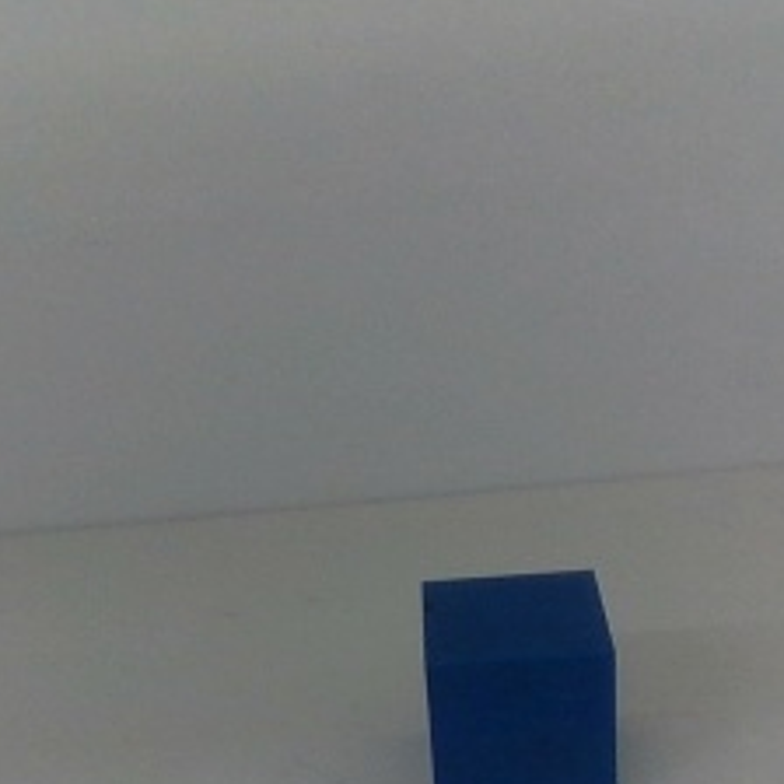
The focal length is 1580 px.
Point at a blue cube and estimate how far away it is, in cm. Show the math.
Position in the image: (516, 624)
Edge pixels: (428, 701), (613, 689)
Size in the image = √((613 - 428)² + (701 - 689)²) = 185 px
Physical size ≈ 5.0 cm
Depth = focal length · physical size / size in the image = 1580 · 5.0 / 185 = 42.7 cm
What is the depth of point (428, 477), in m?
0.670
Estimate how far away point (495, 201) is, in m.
0.618
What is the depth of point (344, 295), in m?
0.633
